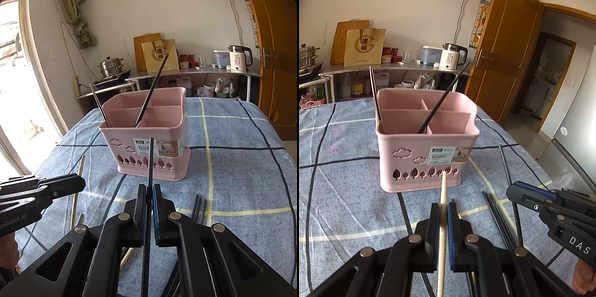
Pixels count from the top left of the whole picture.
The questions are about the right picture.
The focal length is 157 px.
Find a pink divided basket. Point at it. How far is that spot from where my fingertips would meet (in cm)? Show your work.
Where the fingertips would meet: pixel (442, 208), depth ≈ 13.1 cm
Pink divided basket: pixel (404, 167), depth ≈ 22.6 cm
Forward = object depth - fingertip depth = 22.6 - 13.1 = 9.5 cm
Right of the fingertips ≈ -5.6 cm
Down from the fingertips ≈ -3.4 cm
Straight-line distance = √(forward² + right² + down²) = √(9.5² + (-5.6)² + (-3.4)²) = 11.5 cm
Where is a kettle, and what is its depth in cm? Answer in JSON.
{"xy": [452, 56], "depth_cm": 100.7}
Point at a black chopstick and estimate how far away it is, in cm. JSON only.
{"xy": [444, 96], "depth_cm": 21.3}
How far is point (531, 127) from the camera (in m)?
2.733
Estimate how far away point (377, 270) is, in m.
0.062
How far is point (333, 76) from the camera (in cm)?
76.7
